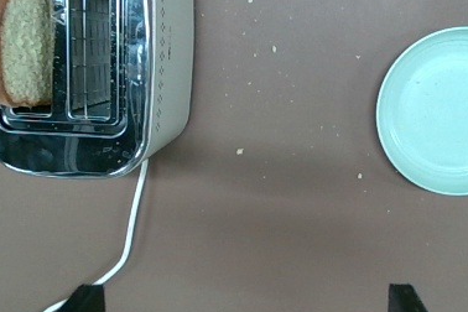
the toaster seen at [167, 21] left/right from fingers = 9.4 cm left
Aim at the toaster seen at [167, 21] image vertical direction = up
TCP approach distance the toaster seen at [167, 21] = 29.4 cm
